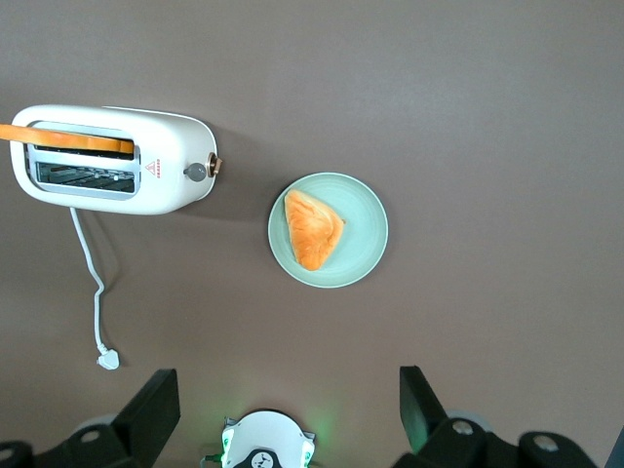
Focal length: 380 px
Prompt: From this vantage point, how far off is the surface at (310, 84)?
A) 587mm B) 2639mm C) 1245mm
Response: A)

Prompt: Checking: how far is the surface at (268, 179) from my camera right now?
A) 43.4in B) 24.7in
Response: B)

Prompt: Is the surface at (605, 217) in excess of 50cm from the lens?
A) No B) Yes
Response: B)

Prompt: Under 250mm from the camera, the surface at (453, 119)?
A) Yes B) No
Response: B)

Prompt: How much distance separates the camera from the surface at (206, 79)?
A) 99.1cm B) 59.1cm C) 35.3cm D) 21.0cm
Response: B)

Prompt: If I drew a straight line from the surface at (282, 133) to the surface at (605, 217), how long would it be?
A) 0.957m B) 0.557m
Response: B)

